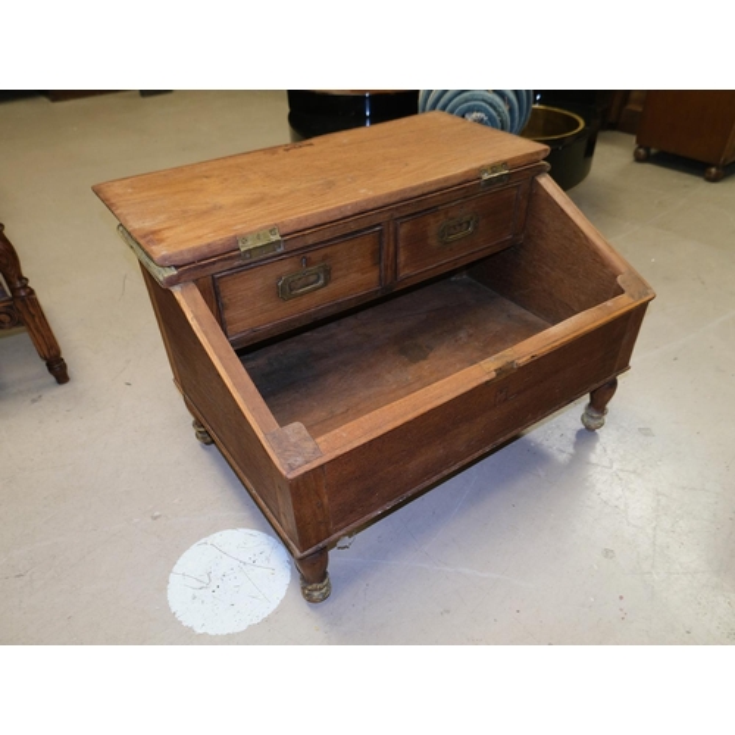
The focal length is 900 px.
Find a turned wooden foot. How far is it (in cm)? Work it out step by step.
Position in the image: (599, 406)
Edges: (587, 429), (613, 378)
Size in pixels = sqrt((613 - 587)^2 + (429 - 378)^2) = 57 px
True size ≈ 9.7 cm
Distance from the camera = focal length * true size / size in pixels = 900 * 9.7 / 57 = 153.2 cm
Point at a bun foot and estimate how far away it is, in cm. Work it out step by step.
Position in the image: (315, 576)
Edges: (313, 554), (316, 601)
Size in pixels = sqrt((316 - 313)^2 + (601 - 554)^2) = 47 px
True size ≈ 6.5 cm
Distance from the camera = focal length * true size / size in pixels = 900 * 6.5 / 47 = 124.5 cm
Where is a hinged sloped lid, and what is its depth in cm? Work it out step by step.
Position in the image: (305, 183)
Edges: (119, 218), (543, 147)
Size in pixels = sqrt((543 - 119)^2 + (218 - 147)^2) = 430 px
True size ≈ 61.1 cm
Distance from the camera = focal length * true size / size in pixels = 900 * 61.1 / 430 = 127.9 cm
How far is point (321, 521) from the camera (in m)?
1.169
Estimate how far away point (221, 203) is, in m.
1.229
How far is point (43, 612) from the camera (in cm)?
128.6
